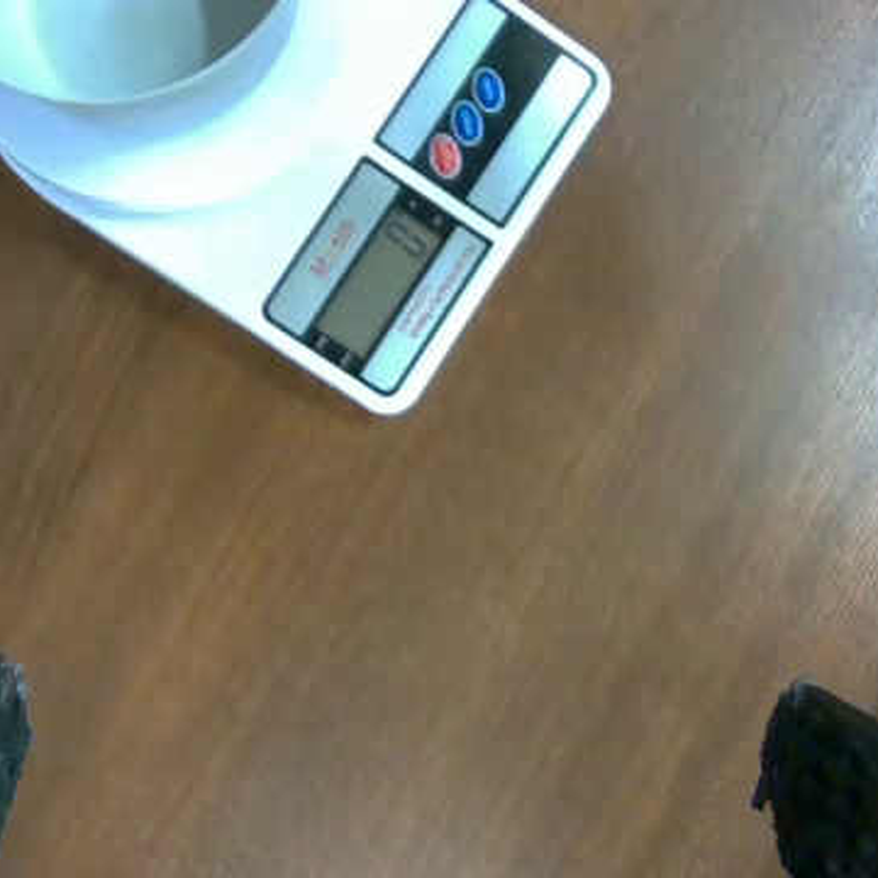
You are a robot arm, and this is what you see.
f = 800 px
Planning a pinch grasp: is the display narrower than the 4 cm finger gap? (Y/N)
Y
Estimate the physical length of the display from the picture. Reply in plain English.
Based on the photo, the length of the display is estimated at 5.2 cm.
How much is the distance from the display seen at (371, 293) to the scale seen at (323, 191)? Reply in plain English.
A string stretched from the display seen at (371, 293) to the scale seen at (323, 191) would measure 4.0 cm.
